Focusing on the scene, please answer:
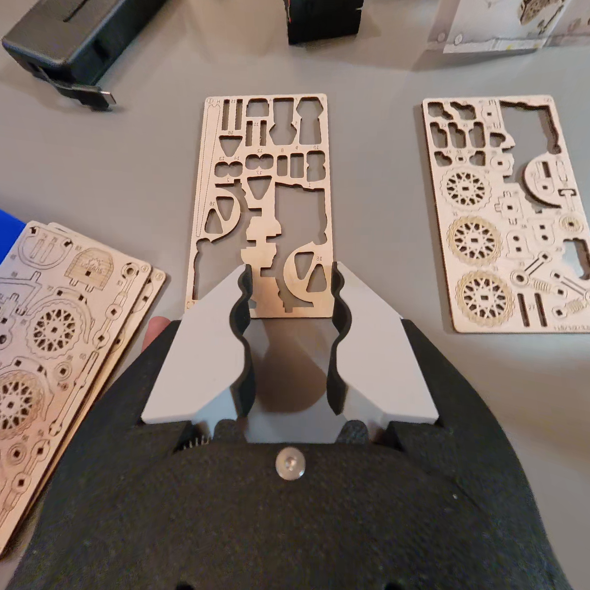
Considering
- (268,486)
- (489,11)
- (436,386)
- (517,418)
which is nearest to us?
(268,486)

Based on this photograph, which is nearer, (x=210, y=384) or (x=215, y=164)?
(x=210, y=384)

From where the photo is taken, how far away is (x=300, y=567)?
0.125ft

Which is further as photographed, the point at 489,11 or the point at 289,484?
the point at 489,11

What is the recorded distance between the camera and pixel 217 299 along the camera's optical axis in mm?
105

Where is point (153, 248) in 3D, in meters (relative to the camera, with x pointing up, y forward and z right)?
(0.031, 0.161, -0.092)

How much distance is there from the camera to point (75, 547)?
4.1cm

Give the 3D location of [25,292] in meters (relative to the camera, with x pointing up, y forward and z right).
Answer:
(0.002, 0.150, -0.164)

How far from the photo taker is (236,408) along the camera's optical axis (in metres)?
0.07

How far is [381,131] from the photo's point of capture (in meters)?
0.18

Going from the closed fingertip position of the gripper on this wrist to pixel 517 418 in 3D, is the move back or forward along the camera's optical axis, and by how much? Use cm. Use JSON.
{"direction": "back", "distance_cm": 1.9}

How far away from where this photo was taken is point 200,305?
10.1 cm

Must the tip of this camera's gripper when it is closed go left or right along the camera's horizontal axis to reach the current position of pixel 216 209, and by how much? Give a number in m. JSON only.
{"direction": "left", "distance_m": 0.052}

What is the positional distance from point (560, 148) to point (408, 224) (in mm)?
119

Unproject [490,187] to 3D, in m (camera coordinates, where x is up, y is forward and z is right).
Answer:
(0.071, 0.163, 0.129)

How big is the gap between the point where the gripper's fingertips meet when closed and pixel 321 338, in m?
0.04

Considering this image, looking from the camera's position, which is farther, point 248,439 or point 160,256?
point 160,256

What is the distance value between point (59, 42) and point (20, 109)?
5.9 cm

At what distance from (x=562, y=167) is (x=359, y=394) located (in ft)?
0.71

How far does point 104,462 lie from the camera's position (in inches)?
2.11

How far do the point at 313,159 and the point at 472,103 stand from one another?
12.1 cm

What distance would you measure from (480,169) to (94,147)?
27.1cm

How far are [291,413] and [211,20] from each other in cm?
30.8

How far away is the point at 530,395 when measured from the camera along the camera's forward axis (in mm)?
136

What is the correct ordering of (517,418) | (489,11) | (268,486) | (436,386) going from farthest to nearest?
1. (489,11)
2. (517,418)
3. (436,386)
4. (268,486)

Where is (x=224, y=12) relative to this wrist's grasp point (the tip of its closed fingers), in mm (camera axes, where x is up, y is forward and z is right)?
(221, 54, -59)

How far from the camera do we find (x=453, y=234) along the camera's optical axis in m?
0.16
